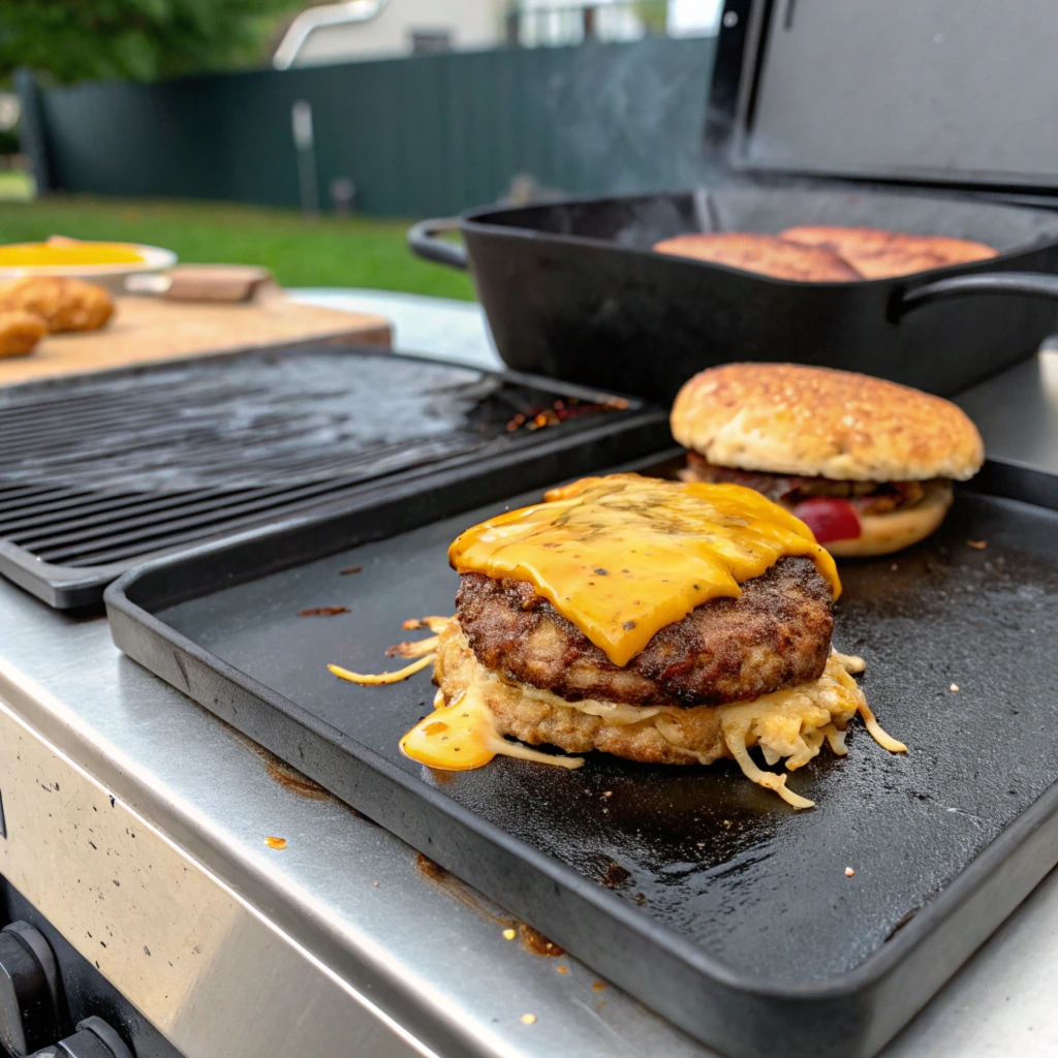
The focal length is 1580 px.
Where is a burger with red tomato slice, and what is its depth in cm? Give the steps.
Pixel: (830, 448)
Opposite edges: (673, 406), (971, 476)
Size in the image = √((971 − 673)² + (476 − 406)²) = 306 px
True size ≈ 11.3 cm
Depth = focal length × true size ÷ size in the image = 1580 × 11.3 ÷ 306 = 58.3 cm
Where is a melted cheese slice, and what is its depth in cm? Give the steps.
Pixel: (635, 550)
Opposite edges: (448, 560), (817, 543)
Size in the image = √((817 − 448)² + (560 − 543)²) = 369 px
True size ≈ 10.6 cm
Depth = focal length × true size ÷ size in the image = 1580 × 10.6 ÷ 369 = 45.4 cm
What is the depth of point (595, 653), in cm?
43.1
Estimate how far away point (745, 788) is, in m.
0.424
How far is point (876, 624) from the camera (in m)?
0.518
